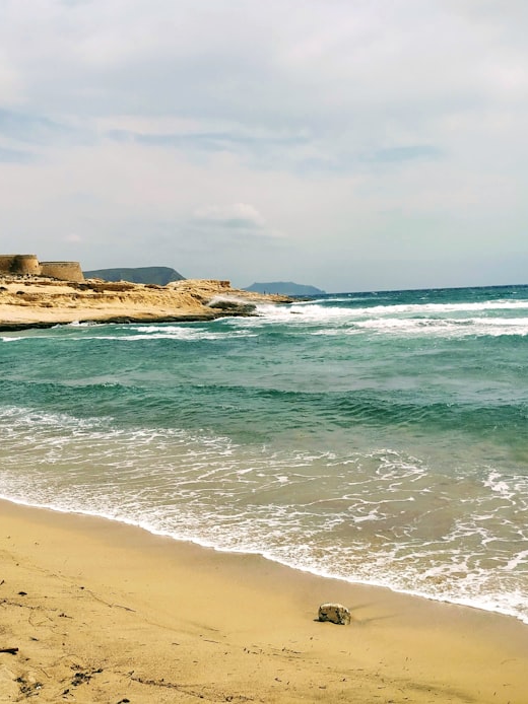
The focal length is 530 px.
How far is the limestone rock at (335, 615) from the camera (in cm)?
365.0
